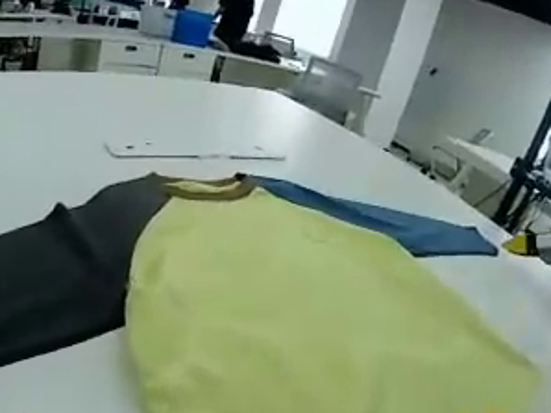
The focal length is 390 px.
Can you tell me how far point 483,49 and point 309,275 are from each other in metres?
5.23

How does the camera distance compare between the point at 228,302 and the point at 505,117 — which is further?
the point at 505,117

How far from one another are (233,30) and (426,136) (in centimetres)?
281.8

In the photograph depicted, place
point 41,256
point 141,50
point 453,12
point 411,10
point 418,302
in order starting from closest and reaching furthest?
1. point 41,256
2. point 418,302
3. point 141,50
4. point 411,10
5. point 453,12

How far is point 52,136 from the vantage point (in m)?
0.49

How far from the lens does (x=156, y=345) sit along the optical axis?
22.3cm

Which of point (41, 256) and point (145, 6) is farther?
point (145, 6)

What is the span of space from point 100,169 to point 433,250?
1.475 ft

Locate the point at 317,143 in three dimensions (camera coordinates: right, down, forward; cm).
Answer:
(9.1, -13.7, 83.7)

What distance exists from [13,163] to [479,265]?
649 mm

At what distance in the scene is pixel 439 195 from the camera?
0.80 m

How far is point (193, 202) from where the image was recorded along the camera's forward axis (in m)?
0.41

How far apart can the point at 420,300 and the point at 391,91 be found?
4.44 metres

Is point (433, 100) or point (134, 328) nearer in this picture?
point (134, 328)

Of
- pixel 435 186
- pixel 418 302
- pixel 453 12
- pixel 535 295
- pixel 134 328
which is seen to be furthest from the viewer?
pixel 453 12

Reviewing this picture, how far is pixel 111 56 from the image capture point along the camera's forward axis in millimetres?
2092

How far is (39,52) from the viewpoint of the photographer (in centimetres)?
383.0

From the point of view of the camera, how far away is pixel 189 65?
8.068ft

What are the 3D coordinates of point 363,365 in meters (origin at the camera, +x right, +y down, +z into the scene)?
(0.068, 0.116, 0.269)

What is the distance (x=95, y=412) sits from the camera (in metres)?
0.17

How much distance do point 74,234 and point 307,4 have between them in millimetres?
6136

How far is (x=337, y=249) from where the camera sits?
415 millimetres

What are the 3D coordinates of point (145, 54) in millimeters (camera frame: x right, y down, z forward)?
(-789, -975, 2229)
